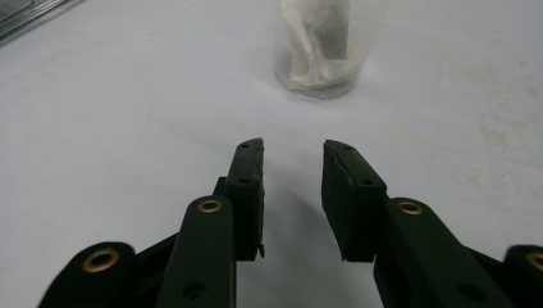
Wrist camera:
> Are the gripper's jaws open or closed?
open
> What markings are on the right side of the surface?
faint yellowish-brown stains
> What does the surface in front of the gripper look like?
a plain, whitish flat surface
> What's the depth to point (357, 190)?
Roughly 7 centimetres.
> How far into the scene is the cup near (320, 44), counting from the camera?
Looks like 14 centimetres.
